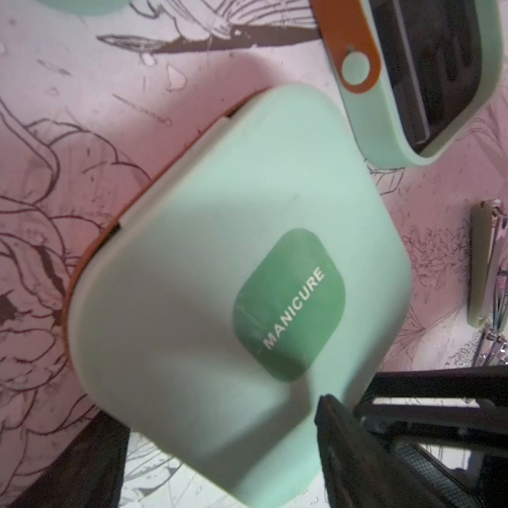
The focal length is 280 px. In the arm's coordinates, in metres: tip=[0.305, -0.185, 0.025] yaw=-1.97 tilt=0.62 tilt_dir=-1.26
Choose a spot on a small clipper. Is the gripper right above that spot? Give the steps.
Small clipper: at (488, 217)
Spot straight below the gripper: (225, 410)
Offset right in the picture: about 0.197 m
Offset up in the picture: about 0.063 m
Picture right, in the arm's axes = (cos(yaw), sin(yaw)) = (cos(-1.97), sin(-1.97)) = (-0.389, -0.921)
Picture up, in the arm's axes = (-sin(yaw), cos(yaw)) = (0.921, -0.389)
Move = offset right * picture right + offset up * picture up = 0.197 * (-0.389, -0.921) + 0.063 * (0.921, -0.389) = (-0.019, -0.206) m
Goal = tip + move = (0.305, -0.185) + (-0.019, -0.206) = (0.286, -0.391) m
Distance to move = sqrt((-0.019)^2 + (-0.206)^2) = 0.207 m
Lined up (within 0.02 m)? 0.207 >= 0.02, so no
